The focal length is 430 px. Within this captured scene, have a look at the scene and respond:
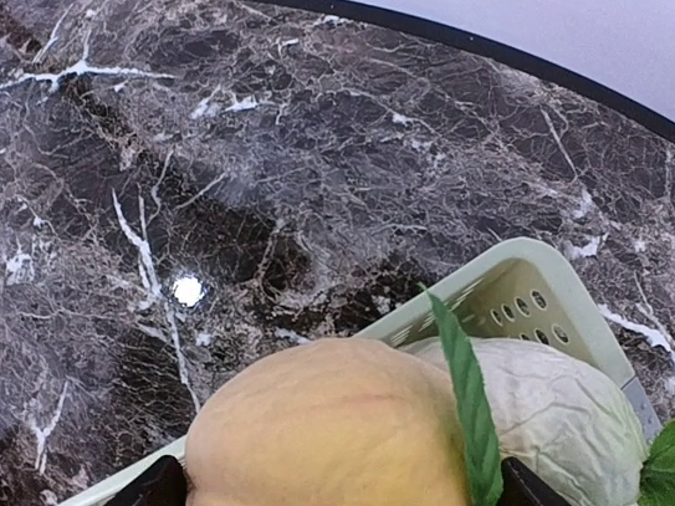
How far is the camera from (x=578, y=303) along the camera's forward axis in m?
0.122

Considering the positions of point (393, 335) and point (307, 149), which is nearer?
point (393, 335)

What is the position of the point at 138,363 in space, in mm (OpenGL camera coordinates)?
(-112, -61, -216)

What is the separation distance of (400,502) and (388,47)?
25.6 cm

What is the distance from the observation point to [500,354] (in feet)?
0.401

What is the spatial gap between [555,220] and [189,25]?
0.280m

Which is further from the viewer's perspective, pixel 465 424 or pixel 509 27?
pixel 509 27

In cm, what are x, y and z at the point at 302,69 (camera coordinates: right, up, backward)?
(-2.2, 11.6, -25.1)

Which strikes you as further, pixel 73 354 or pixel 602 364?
pixel 73 354

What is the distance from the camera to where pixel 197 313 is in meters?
0.219

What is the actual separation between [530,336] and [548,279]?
39 mm

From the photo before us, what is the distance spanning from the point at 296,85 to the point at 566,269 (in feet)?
0.628

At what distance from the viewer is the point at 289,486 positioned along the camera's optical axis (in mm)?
67

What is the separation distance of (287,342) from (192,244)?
0.077 meters

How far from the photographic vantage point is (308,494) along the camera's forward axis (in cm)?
6.6

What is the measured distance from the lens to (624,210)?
21.2 centimetres

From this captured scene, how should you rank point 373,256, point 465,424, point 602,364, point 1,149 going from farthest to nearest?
1. point 1,149
2. point 373,256
3. point 602,364
4. point 465,424

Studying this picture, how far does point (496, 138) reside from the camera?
22.9 cm

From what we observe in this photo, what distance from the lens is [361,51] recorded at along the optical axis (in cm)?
25.1

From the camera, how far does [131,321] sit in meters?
0.222

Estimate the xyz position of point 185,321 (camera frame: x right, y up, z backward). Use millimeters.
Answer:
(-82, -37, -219)

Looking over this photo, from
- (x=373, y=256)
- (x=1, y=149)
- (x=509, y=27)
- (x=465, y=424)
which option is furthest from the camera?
(x=1, y=149)
